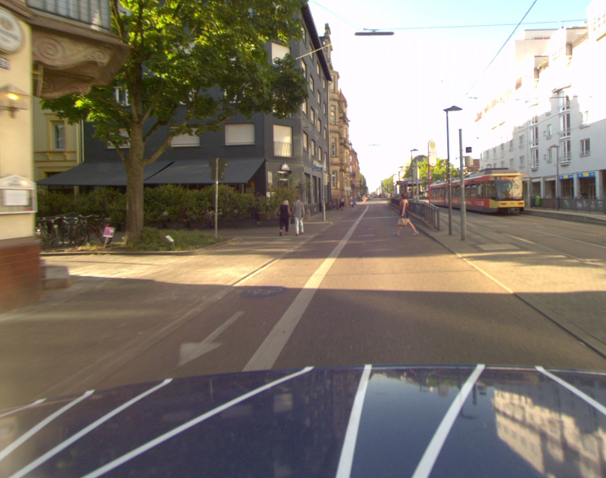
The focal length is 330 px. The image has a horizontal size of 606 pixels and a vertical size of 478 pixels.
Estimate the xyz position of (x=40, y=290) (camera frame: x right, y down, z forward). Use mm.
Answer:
(-3987, 746, 6309)

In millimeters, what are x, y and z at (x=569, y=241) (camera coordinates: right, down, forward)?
(9011, 168, 9836)

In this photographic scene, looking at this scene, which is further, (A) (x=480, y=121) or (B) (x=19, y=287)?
(A) (x=480, y=121)

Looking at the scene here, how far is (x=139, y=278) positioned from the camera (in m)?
8.02

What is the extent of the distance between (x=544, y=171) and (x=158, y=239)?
4040 cm

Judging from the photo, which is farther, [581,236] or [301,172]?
[301,172]

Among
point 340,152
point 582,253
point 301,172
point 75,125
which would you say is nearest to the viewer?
point 582,253

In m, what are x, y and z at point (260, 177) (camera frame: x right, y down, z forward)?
(-2.52, -4.03, 22.14)

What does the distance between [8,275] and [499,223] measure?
1837cm

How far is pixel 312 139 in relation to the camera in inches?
1080

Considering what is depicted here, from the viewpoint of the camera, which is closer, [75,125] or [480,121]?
[75,125]

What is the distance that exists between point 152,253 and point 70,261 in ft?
6.31

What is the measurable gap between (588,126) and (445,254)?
30245mm

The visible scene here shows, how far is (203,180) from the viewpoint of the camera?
64.7 feet

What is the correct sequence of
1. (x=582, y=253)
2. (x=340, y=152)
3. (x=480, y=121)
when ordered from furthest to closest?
(x=480, y=121)
(x=340, y=152)
(x=582, y=253)

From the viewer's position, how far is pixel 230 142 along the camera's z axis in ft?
73.9

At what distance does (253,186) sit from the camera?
90.4 feet

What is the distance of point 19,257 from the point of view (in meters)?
5.62

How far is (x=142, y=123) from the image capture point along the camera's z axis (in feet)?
37.2

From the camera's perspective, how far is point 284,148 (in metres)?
22.8

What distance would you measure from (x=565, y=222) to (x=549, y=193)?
98.7 feet

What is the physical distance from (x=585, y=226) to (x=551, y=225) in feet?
4.90

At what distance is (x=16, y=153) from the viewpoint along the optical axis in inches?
217
